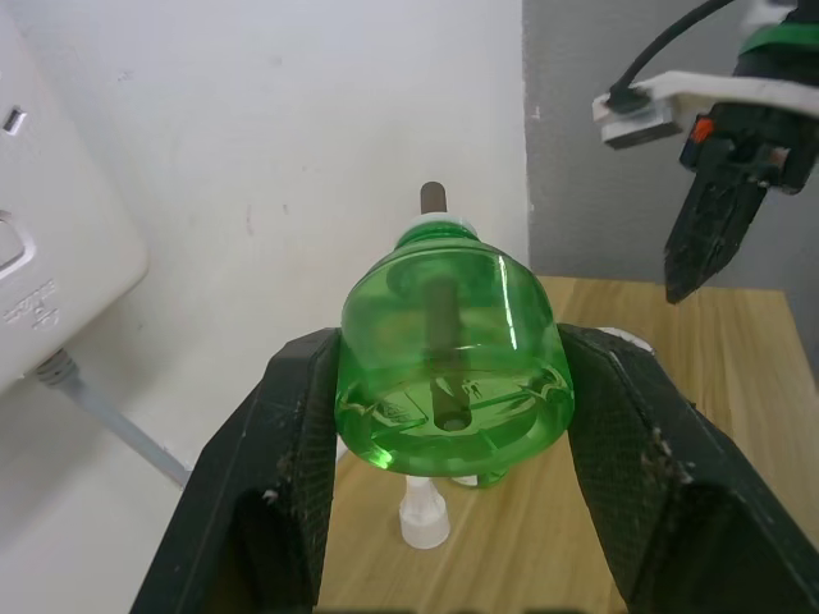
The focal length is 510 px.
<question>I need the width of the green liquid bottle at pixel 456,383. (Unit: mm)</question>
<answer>38</answer>
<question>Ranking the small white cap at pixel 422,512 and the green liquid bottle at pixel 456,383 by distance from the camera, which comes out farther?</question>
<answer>small white cap</answer>
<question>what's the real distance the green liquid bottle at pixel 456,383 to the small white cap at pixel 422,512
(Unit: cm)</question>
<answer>22.6</answer>
